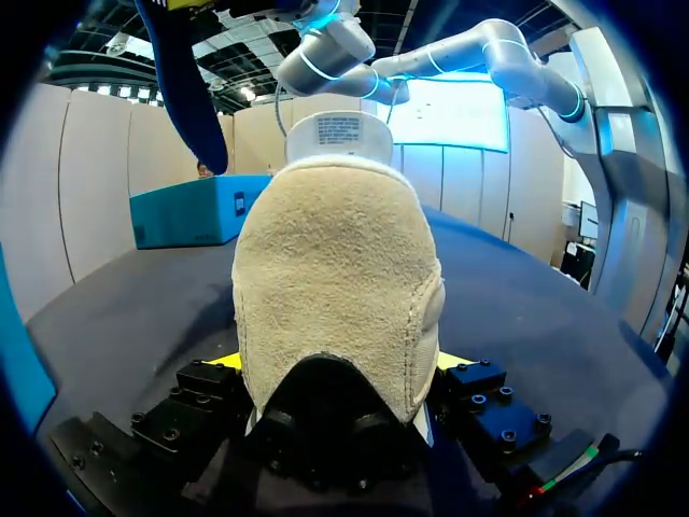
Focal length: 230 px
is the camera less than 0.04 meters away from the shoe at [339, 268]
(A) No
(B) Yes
(A)
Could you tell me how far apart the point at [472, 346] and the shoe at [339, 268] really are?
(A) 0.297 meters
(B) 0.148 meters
(B)
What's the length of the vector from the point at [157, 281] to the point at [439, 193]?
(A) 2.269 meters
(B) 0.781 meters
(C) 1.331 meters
(A)
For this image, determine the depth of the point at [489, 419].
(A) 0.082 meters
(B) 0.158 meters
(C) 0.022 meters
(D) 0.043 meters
(D)
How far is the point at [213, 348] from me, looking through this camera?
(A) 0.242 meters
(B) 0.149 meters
(B)
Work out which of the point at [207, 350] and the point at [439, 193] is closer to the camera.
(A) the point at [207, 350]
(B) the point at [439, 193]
(A)
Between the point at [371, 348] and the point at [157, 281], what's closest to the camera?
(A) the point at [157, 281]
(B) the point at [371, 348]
(B)
